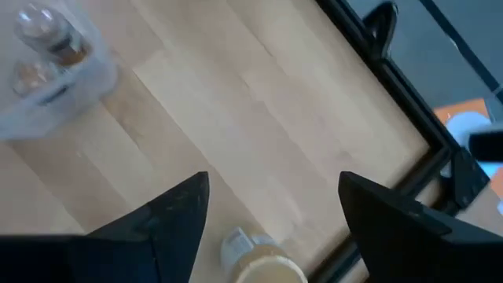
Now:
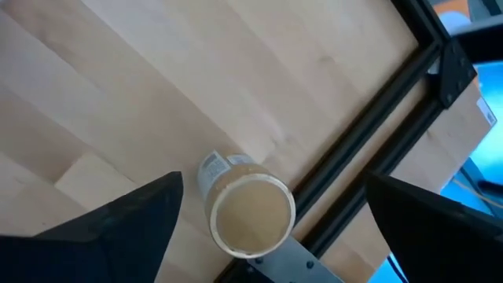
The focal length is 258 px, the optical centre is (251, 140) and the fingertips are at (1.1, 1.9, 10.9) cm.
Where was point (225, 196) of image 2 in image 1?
[247, 274]
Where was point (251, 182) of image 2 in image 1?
[271, 264]
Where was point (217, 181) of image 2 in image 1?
[241, 259]
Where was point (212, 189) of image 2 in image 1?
[236, 265]
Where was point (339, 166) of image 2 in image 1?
[354, 258]
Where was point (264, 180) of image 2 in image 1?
[283, 263]
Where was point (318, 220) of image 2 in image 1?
out of view
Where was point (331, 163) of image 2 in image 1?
[346, 253]
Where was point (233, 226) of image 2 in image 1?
out of view
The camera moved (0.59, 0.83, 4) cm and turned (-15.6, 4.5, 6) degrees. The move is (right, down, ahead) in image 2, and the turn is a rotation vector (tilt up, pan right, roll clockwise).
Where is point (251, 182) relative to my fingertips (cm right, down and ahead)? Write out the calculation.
Same point in image 1: (271, 264)
Lens distortion: small
Without the rotation = (271, 264) rotated by (15.6, -4.5, -6) degrees = (258, 184)
Disparity in x = 258 − 251 = 7 px, too small to triangulate
Depth by eye ≈ 16.4 cm
Right of the camera = (x − centre x) × depth ÷ focal length = (251 − 251) × 16.4 ÷ 258 = 0.0 cm
Down from the camera = (y − centre y) × depth ÷ focal length = (182 − 140) × 16.4 ÷ 258 = 2.7 cm
Offset = (right, down, depth) − fingertips = (0.0, 2.7, 16.4) − (1.1, 1.9, 10.9) = (-1.1, 0.8, 5.5) cm
Would the fingertips close on that exact spot? no
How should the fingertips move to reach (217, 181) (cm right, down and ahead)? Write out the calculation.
Same point in image 1: (241, 259)
Lens distortion: small
Without the rotation = (241, 259) rotated by (15.6, -4.5, -6) degrees = (230, 183)
Disparity in x = 230 − 217 = 13 px
Pixels from centre = 230 − 251 = -21 px
Depth = (focal length × move right − pixels from centre × move ahead) ÷ disparity = (258 × 0.59 − (-21) × 4) ÷ 13 = (152.22 − (-84)) ÷ 13 = 236.22 ÷ 13 = 18.2 cm
Right of the camera = (x − centre x) × depth ÷ focal length = (217 − 251) × 18.2 ÷ 258 = -2.4 cm
Down from the camera = (y − centre y) × depth ÷ focal length = (181 − 140) × 18.2 ÷ 258 = 2.9 cm
Offset = (right, down, depth) − fingertips = (-2.4, 2.9, 18.2) − (1.1, 1.9, 10.9) = (-3.5, 1.0, 7.3) cm
Would the fingertips close on that exact spot? no
